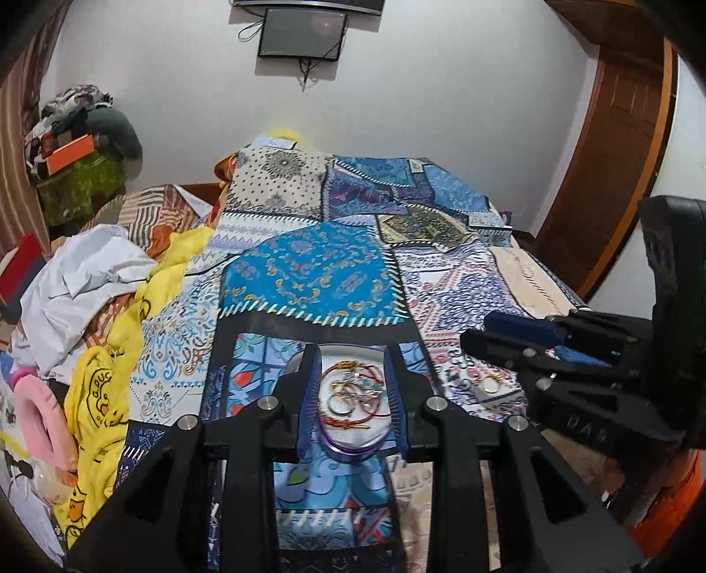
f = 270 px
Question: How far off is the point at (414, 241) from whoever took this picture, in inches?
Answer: I'd say 19.0 in.

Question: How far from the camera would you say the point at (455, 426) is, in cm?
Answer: Its depth is about 6.5 cm.

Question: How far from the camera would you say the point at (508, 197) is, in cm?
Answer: That's 175.6 cm.

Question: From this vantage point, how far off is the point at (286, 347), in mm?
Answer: Somewhere near 252 mm.

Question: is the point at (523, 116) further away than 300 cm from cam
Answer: no

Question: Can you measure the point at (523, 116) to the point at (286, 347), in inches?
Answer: Roughly 79.2 in in a straight line.

